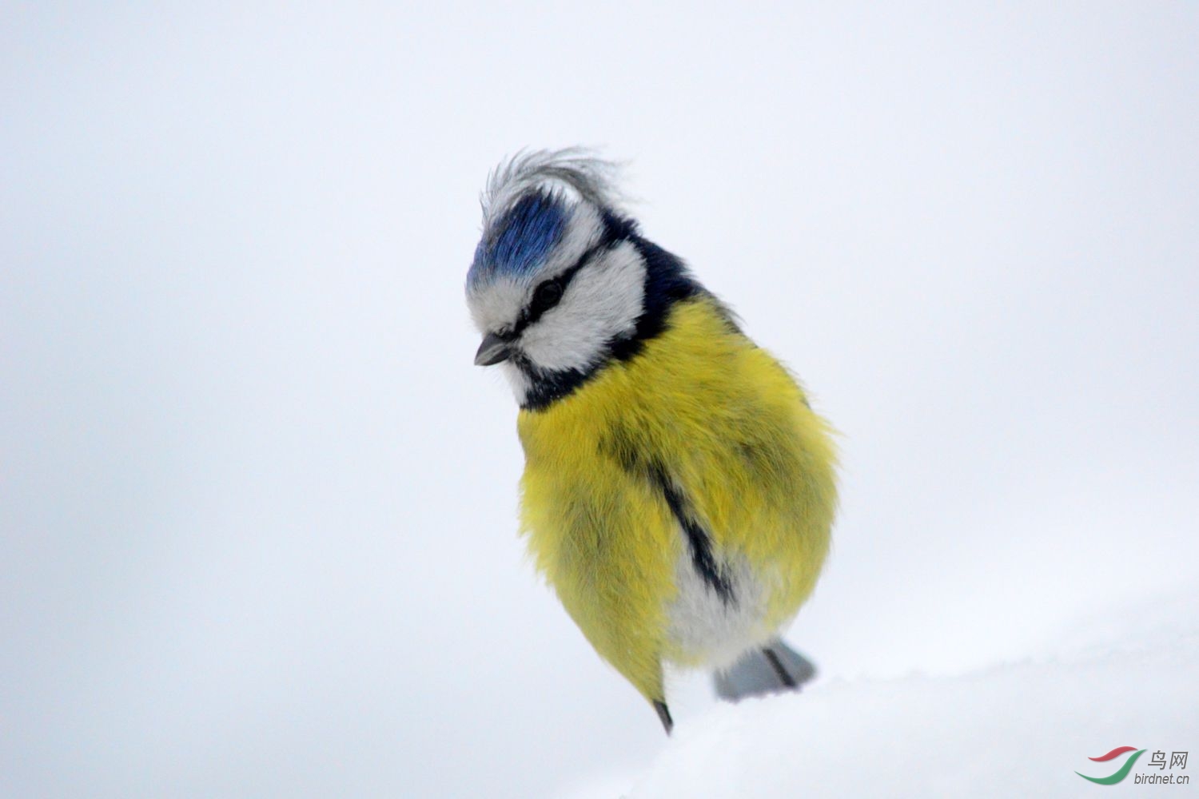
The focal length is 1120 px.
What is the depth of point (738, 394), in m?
0.176
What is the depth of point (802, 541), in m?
0.180
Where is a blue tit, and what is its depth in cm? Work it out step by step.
Location: (649, 432)
Edges: (524, 155), (769, 681)
Size in pixels = sqrt((769 - 524)^2 + (681 - 155)^2) = 580 px
True size ≈ 9.2 cm
Depth = focal length * true size / size in pixels = 1120 * 9.2 / 580 = 17.8 cm
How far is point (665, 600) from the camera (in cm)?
17.5
